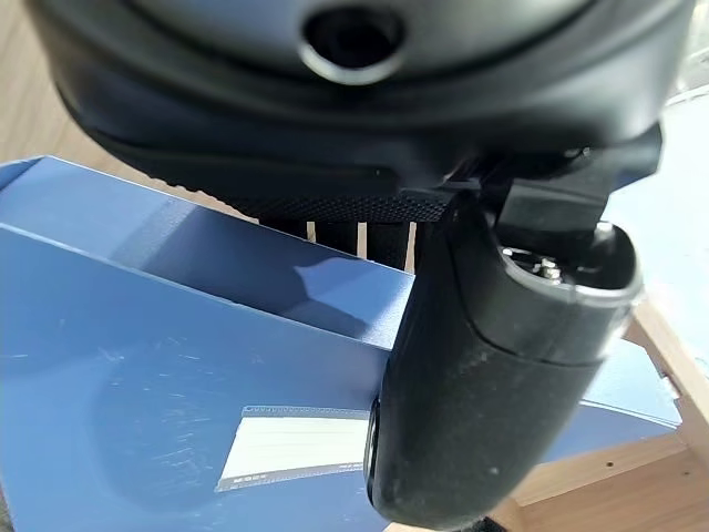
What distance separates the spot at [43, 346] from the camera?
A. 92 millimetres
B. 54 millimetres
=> A.
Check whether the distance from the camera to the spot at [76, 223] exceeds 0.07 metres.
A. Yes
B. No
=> A.
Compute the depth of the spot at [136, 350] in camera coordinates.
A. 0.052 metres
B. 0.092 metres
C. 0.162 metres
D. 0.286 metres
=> B.
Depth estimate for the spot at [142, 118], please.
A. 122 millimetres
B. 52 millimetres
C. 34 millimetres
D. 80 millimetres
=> B.
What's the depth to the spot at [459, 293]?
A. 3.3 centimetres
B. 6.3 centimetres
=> B.
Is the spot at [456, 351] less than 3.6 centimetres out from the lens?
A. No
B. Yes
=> A.
